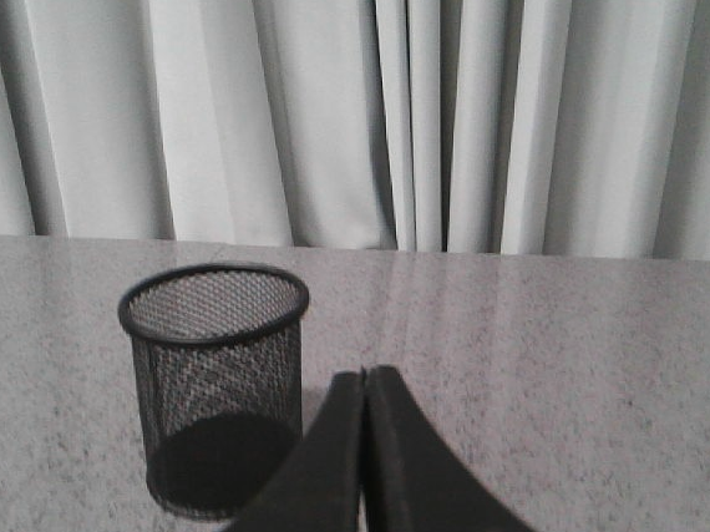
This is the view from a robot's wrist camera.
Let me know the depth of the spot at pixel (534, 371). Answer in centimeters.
41.9

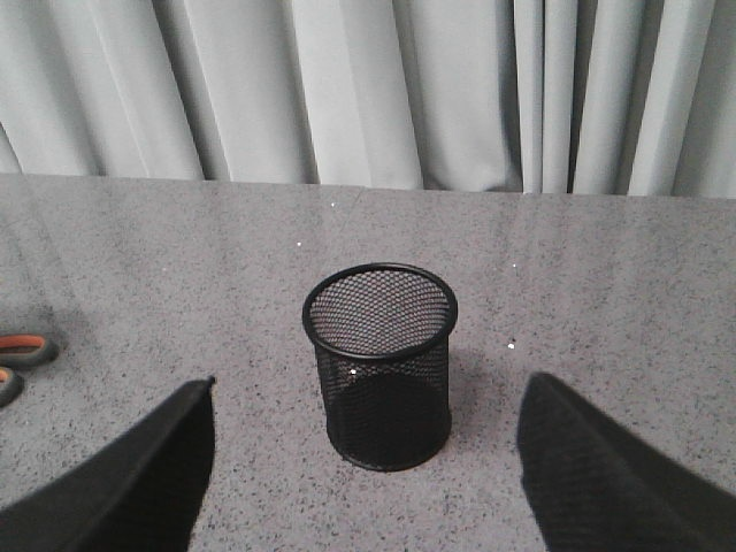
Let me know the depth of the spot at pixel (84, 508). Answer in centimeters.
6.9

